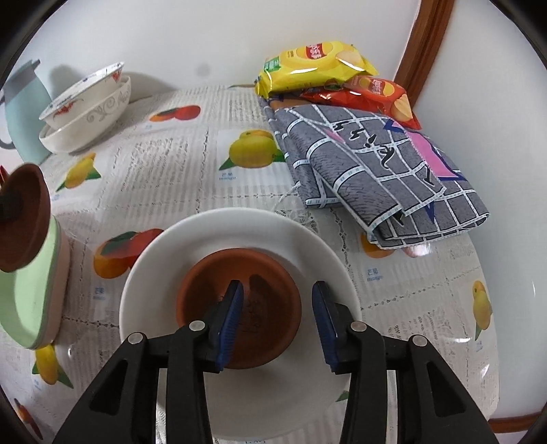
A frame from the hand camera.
depth order the point at [268, 402] vs the point at [217, 243] - farther	the point at [217, 243]
the white plate at [239, 232] camera range	12.0cm
the terracotta bowl at [266, 313] to the white plate at [239, 232] straight line	5.0cm
